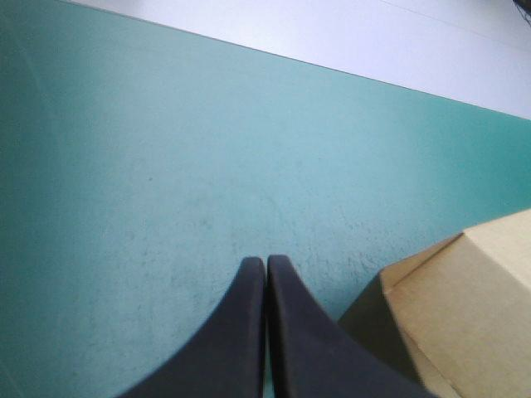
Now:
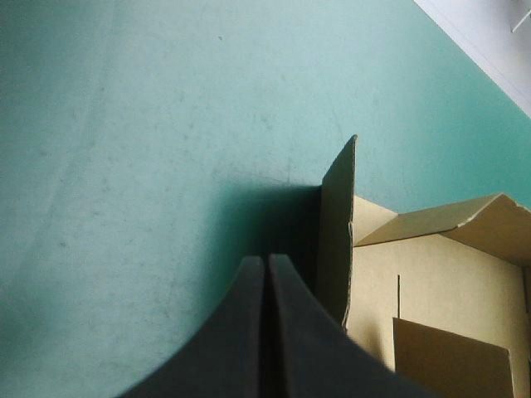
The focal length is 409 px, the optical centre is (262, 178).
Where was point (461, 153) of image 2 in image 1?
[397, 170]
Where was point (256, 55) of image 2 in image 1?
[184, 176]
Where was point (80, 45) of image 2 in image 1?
[50, 233]
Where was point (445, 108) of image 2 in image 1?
[370, 138]
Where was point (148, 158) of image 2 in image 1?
[119, 291]
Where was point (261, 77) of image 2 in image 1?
[193, 191]
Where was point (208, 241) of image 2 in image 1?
[181, 334]
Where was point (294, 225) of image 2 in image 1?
hidden
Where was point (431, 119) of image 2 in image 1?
[358, 154]
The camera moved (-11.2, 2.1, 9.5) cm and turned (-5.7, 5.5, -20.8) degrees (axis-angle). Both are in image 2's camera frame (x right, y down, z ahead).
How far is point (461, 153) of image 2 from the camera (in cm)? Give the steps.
In image 1: (397, 170)
Lens distortion: small
Without the rotation = (397, 170) rotated by (5.7, -5.5, 20.8) degrees = (357, 171)
Shift in x = 357 - 461 = -104 px
Pixels from centre = 357 - 262 = 95 px
Depth = (focal length * move right - pixels from centre * move ahead) / shift = (409 * (-11.2) - 95 * 9.5) / (-104) = (-4580.8 - 902.5) / (-104) = -5483.3 / (-104) = 52.7 cm
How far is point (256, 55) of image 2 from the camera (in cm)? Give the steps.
In image 1: (184, 176)
Lens distortion: small
Without the rotation = (184, 176) rotated by (5.7, -5.5, 20.8) degrees = (156, 100)
Shift in x = 156 - 256 = -100 px
Pixels from centre = 156 - 262 = -106 px
Depth = (focal length * move right - pixels from centre * move ahead) / shift = (409 * (-11.2) - (-106) * 9.5) / (-100) = (-4580.8 - (-1007)) / (-100) = -3573.8 / (-100) = 35.7 cm
